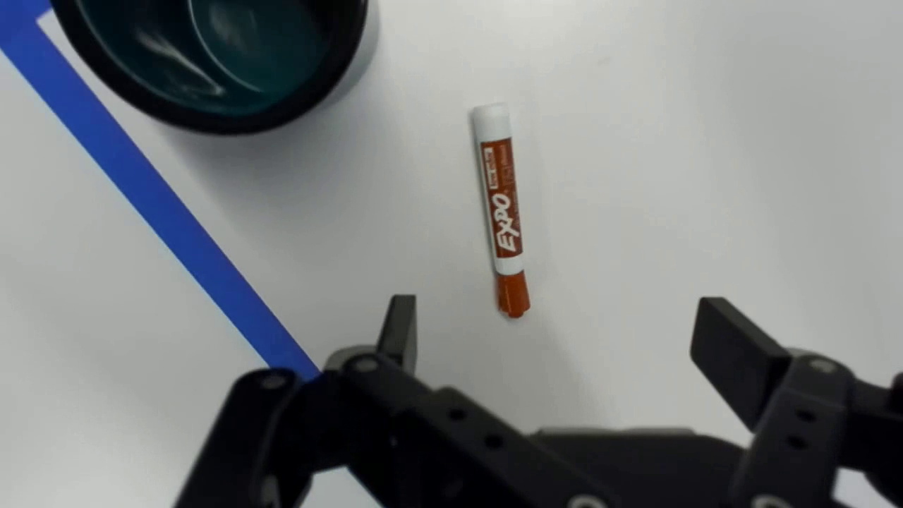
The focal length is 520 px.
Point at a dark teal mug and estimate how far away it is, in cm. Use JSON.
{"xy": [232, 63], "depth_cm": 24.8}
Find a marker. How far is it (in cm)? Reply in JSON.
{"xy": [502, 204], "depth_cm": 27.7}
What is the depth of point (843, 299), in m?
0.313
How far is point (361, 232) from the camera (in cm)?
28.8
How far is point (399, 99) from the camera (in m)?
0.269
